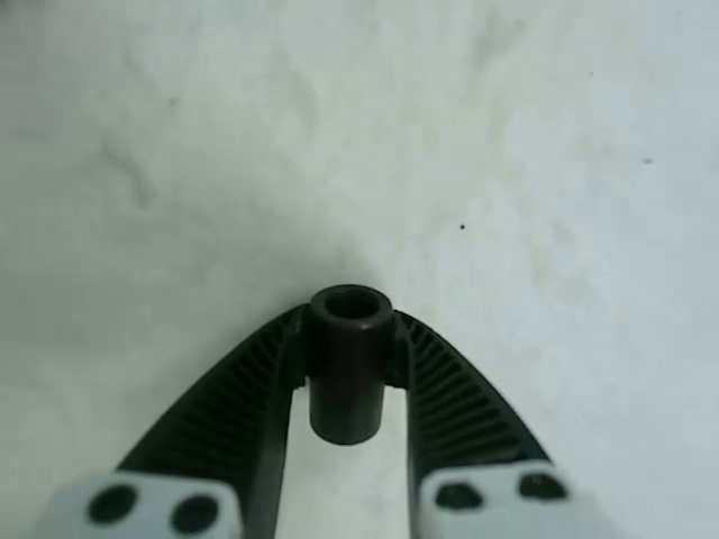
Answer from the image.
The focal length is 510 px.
Operator: Q: distance between the black sleeve @ column 349, row 383 and the spot at pixel column 662, row 346 (centimetres)?
Robot: Roughly 8.9 cm.
Operator: Give me the depth of the spot at pixel column 416, row 303. Answer in centimetres.
Robot: Roughly 13.0 cm.
Operator: What is the distance between the camera and the spot at pixel column 497, row 149 (centimetres)?
Robot: Roughly 12.5 cm.
Operator: the black sleeve @ column 349, row 383 or the spot at pixel column 264, row 427 nearer to camera
Robot: The spot at pixel column 264, row 427.
Operator: How long would a straight line from the spot at pixel column 416, row 303 to the spot at pixel column 264, row 427 be (centimetres)?
Robot: Roughly 5.3 cm.
Operator: Estimate how far from the lens the spot at pixel column 56, row 485 is. Answer in centimetres.
Robot: Roughly 12.8 cm.
Operator: Which has more distance from the camera: the spot at pixel column 19, row 297 or the spot at pixel column 662, row 346?
Robot: The spot at pixel column 662, row 346.
Operator: If I drew a straight line from the spot at pixel column 191, row 301 to the spot at pixel column 56, row 485, how long would it be (centimetres)?
Robot: Roughly 5.9 cm.
